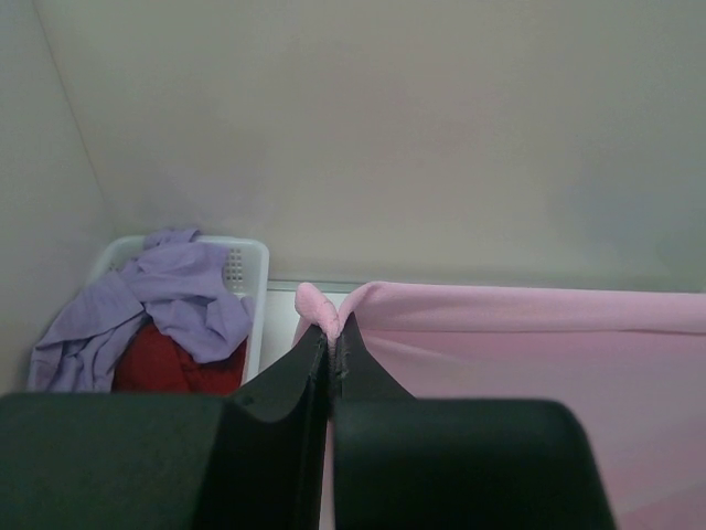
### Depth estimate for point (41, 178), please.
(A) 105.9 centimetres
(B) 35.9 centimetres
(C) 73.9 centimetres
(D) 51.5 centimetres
D

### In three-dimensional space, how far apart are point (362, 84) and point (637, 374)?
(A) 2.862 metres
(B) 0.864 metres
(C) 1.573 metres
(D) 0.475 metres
D

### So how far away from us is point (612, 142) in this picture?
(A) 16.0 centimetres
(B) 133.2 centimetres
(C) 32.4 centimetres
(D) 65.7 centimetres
D

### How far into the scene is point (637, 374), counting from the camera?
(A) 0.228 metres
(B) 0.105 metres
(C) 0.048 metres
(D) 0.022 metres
A

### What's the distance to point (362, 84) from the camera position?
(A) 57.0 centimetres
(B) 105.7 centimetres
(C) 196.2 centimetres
A

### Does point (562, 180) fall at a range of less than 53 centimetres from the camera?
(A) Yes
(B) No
B

